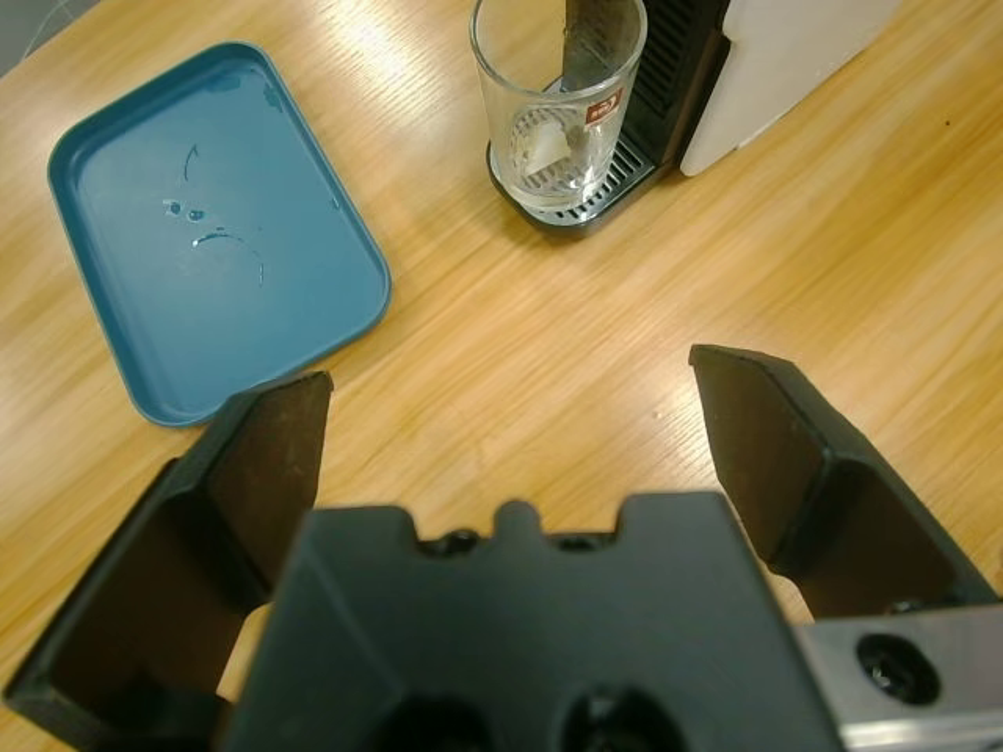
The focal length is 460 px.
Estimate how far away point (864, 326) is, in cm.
27.0
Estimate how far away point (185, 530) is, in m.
0.07
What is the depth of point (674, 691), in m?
0.04
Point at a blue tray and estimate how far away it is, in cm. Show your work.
Pixel: (231, 262)
Edge pixels: (91, 297), (329, 167)
Size in pixels = sqrt((329 - 91)^2 + (297 - 167)^2) = 271 px
Real size: about 17.1 cm
Distance from the camera = focal length * real size / size in pixels = 460 * 17.1 / 271 = 29.0 cm
